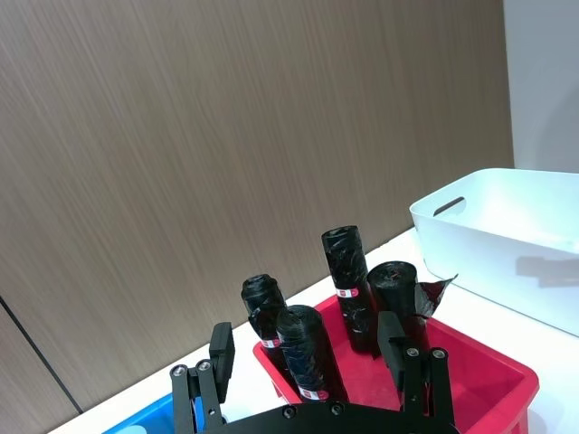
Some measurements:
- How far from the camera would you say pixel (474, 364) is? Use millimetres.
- 342 millimeters.
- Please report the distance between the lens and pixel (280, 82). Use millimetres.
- Pixel (280, 82) sits about 559 millimeters away.
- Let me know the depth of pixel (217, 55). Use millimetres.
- It's roughly 510 millimeters from the lens.
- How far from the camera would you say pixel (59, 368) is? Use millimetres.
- The depth is 482 millimeters.
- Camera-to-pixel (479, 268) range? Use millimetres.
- About 475 millimeters from the camera.
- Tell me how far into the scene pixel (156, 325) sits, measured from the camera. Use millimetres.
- Pixel (156, 325) sits about 534 millimeters away.
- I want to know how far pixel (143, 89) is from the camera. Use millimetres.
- Maybe 476 millimeters.
